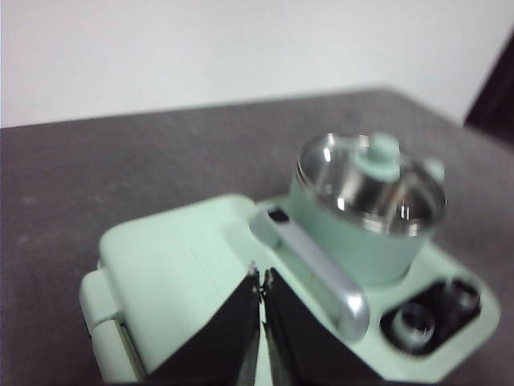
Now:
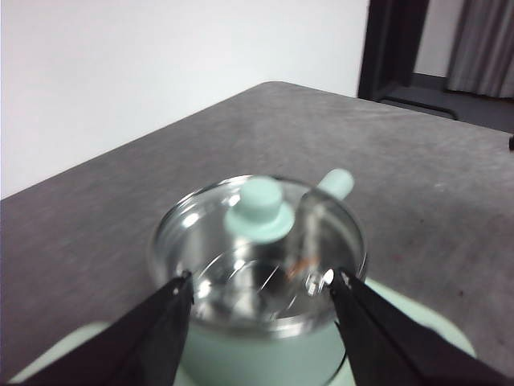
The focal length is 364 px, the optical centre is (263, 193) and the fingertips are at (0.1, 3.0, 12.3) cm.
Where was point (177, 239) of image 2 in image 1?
[312, 161]
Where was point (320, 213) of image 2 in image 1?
[412, 182]
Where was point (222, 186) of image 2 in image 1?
[354, 138]
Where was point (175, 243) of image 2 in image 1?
[312, 163]
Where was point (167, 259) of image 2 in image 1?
[305, 170]
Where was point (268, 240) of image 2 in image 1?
[379, 177]
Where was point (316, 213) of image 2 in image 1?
[408, 181]
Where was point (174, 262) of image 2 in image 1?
[308, 175]
